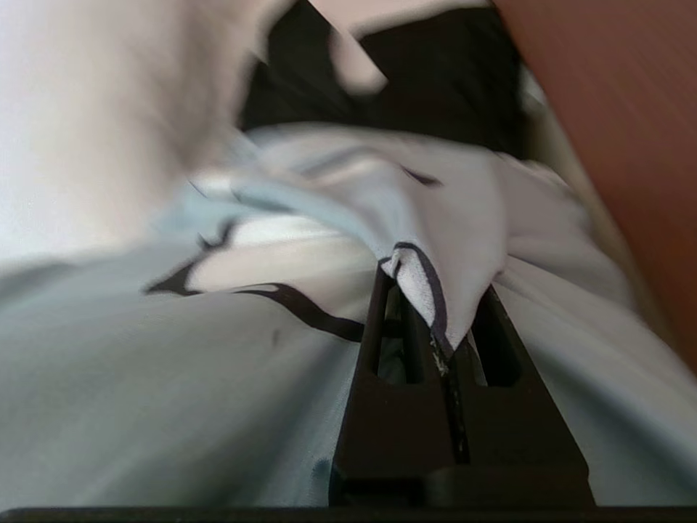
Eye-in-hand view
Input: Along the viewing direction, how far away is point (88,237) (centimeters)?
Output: about 56.0 centimeters
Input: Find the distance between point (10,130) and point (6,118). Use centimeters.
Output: about 1.7 centimeters
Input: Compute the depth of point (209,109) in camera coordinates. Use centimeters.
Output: about 80.4 centimeters
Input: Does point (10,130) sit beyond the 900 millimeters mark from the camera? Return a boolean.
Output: false
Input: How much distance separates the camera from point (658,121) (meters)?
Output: about 0.390 meters
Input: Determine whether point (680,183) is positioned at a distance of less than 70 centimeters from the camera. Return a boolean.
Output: true
